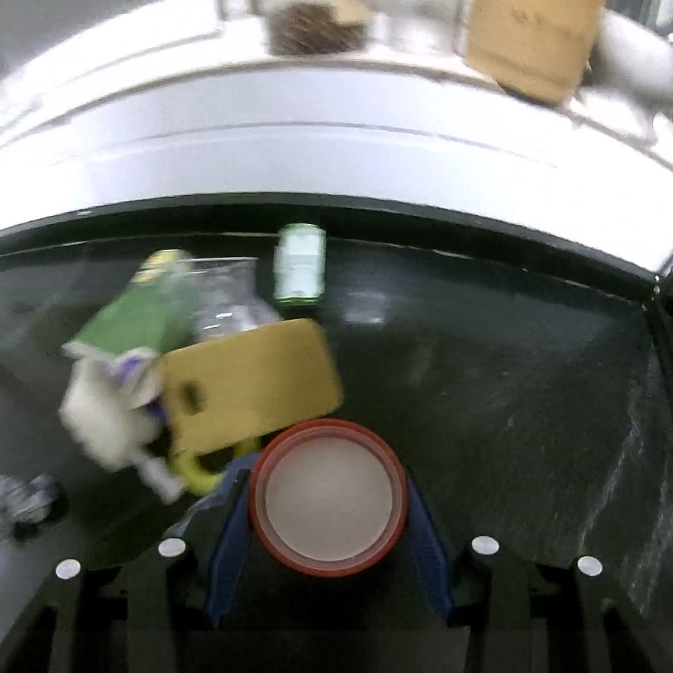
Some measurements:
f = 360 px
Give your best guess for how wide the green can is. Measure in millimetres.
Answer: 43 millimetres.
how far away is the round red-rimmed cup from the camera in this shot
Measure in millimetres.
Answer: 110 millimetres.
Say the depth of the small wooden board. Measure in millimetres.
Answer: 213 millimetres.
